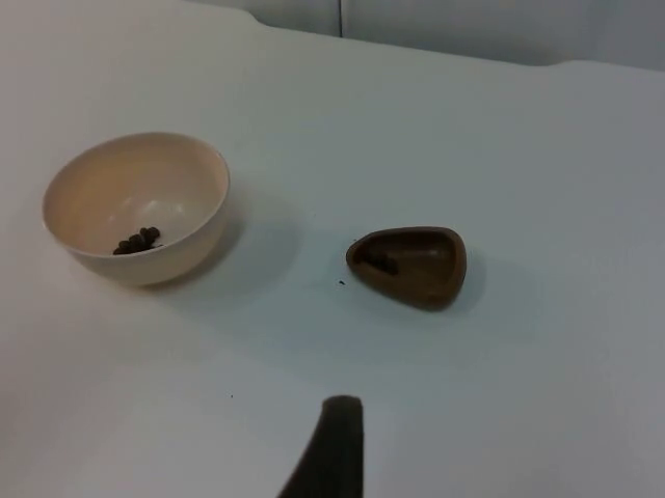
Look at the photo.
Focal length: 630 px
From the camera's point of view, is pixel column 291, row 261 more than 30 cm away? yes
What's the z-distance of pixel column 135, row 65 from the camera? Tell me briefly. Pixel column 135, row 65 appears at a camera distance of 75.2 cm.
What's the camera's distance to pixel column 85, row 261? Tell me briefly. The distance between the lens and pixel column 85, row 261 is 46.5 cm.
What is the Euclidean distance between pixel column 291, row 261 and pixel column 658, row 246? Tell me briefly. The estimated distance from pixel column 658, row 246 to pixel column 291, row 261 is 29.9 cm.
